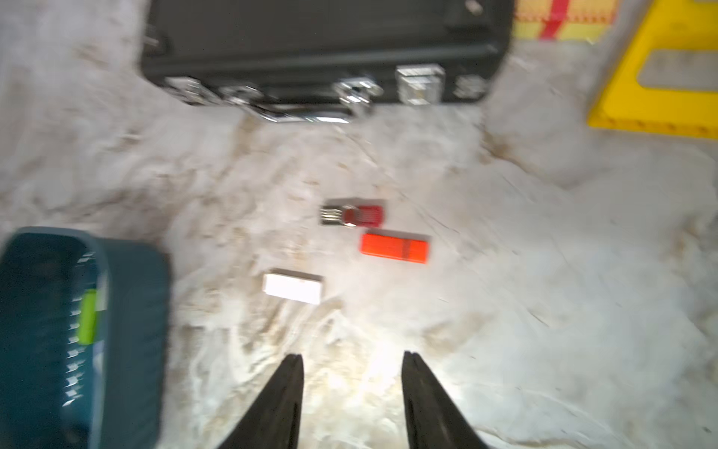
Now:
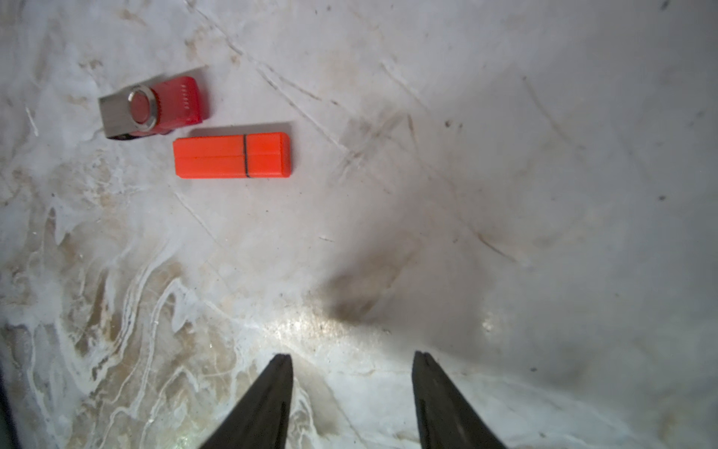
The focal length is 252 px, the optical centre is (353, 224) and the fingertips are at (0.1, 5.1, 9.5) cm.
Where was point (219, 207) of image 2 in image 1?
[377, 272]
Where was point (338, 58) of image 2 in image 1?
[460, 211]
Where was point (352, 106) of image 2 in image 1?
[465, 234]
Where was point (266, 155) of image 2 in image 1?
[416, 251]
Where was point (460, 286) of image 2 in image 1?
[519, 336]
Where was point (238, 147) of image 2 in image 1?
[400, 244]
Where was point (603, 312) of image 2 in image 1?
[594, 359]
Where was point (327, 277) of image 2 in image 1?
[439, 321]
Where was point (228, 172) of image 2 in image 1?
[392, 256]
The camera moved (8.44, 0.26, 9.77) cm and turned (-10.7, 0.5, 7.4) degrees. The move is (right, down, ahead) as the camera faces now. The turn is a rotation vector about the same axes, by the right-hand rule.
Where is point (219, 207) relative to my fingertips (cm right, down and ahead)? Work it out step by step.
In image 1: (377, 272)
Lens distortion: small
Corrected for the turn = (377, 272) rotated by (10.7, -0.5, -7.4) degrees = (377, 221)
Disparity in x = 377 - 219 = 158 px
Pixels from centre = 377 - 353 = 24 px
Depth = (focal length · move right - pixels from centre · move ahead) / disparity = (252 · 8.44 - 24 · 9.77) / 158 = (2126.88 - 234.48) / 158 = 1892.4 / 158 = 12.0 cm
Right of the camera = (x - centre x) · depth / focal length = (219 - 353) · 12.0 / 252 = -6.4 cm
Down from the camera = (y - centre y) · depth / focal length = (207 - 224) · 12.0 / 252 = -0.8 cm
From the fingertips = (right, down, depth) - fingertips = (-6.4, -0.8, 12.0) - (0.1, 5.1, 9.5) = (-6.5, -5.9, 2.5) cm
Between the fingers? no
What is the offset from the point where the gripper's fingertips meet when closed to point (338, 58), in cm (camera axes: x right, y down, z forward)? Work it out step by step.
In image 1: (460, 211)
Lens distortion: small
Corrected for the turn = (460, 211) rotated by (10.7, -0.5, -7.4) degrees = (455, 149)
Disparity in x = 455 - 338 = 117 px
Pixels from centre = 455 - 353 = 102 px
Depth = (focal length · move right - pixels from centre · move ahead) / disparity = (252 · 8.44 - 102 · 9.77) / 117 = (2126.88 - 996.54) / 117 = 1130.34 / 117 = 9.7 cm
Right of the camera ≈ -0.6 cm
Down from the camera ≈ -5.9 cm
From the fingertips = (right, down, depth) - fingertips = (-0.6, -5.9, 9.7) - (0.1, 5.1, 9.5) = (-0.7, -11.0, 0.2) cm
Between the fingers? no
